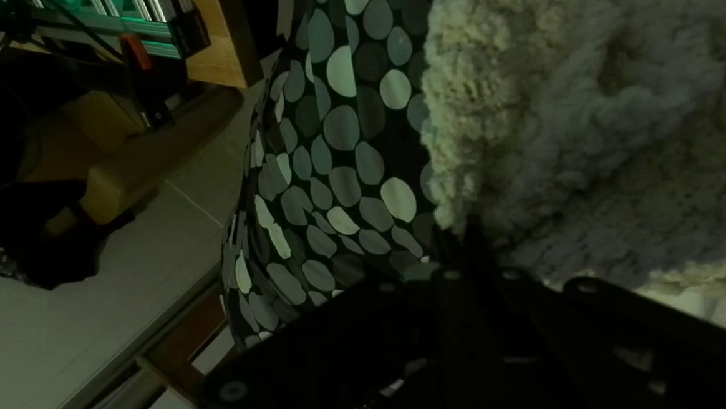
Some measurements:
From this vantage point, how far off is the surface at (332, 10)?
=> 368 mm
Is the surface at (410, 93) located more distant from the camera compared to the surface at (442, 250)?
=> yes
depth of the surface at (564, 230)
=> 161 mm
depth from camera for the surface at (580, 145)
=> 146 mm
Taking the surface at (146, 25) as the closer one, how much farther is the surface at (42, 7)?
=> 88 mm
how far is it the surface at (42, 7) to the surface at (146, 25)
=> 195 mm
